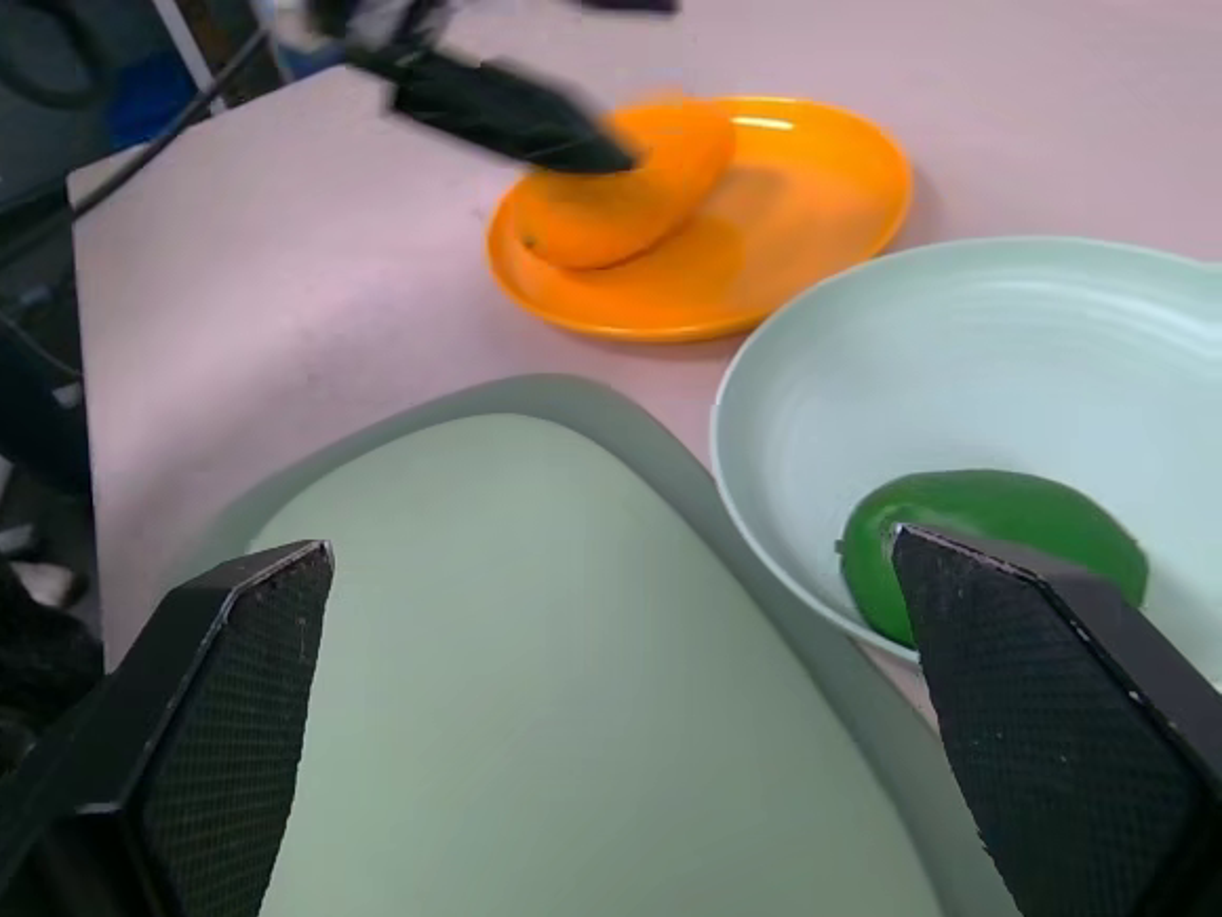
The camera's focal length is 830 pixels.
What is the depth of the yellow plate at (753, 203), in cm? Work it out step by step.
Physical size ≈ 17.4 cm
Edges: (527, 311), (891, 138)
Size in the image = √((891 − 527)² + (311 − 138)²) = 403 px
Depth = focal length × physical size / size in the image = 830 × 17.4 / 403 = 35.8 cm
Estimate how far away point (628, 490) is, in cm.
28.1
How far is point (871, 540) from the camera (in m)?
0.21
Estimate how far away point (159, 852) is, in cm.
5.9
